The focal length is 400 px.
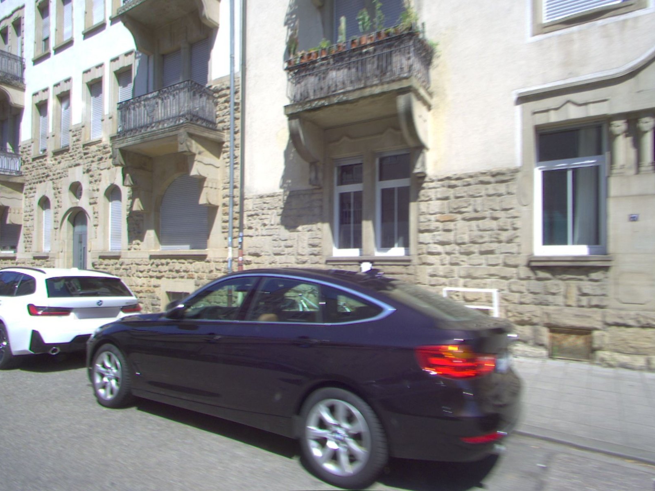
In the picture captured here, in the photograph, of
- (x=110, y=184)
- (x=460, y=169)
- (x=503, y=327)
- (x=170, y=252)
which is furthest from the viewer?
(x=110, y=184)

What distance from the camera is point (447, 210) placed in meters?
7.16

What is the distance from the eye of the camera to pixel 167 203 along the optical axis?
1174 centimetres

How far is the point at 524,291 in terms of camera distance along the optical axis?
6.44m

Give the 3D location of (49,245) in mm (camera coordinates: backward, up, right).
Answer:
(-15369, -11, -10429)

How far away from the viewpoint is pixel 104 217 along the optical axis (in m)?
13.1

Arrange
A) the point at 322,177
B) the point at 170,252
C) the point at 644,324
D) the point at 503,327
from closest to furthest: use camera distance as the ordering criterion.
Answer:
the point at 644,324 < the point at 503,327 < the point at 322,177 < the point at 170,252

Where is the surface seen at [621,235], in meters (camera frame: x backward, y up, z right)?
(-5.80, 0.14, 4.31)

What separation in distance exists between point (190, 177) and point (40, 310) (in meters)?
6.14

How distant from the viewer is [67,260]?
47.1 ft

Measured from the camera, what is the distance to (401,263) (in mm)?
7595

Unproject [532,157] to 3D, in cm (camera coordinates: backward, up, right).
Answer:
(-647, 137, 333)

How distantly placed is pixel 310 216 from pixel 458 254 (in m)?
3.29

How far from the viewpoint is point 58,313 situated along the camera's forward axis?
19.2ft

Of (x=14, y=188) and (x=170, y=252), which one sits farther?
(x=14, y=188)

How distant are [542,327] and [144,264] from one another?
1035 centimetres

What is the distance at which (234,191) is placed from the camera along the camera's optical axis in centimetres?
996

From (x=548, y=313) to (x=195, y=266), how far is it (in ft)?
26.9

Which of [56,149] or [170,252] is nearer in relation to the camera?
[170,252]

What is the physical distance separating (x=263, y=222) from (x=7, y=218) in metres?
14.5

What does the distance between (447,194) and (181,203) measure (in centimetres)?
755

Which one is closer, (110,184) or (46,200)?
(110,184)

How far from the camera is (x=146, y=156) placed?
11601 millimetres
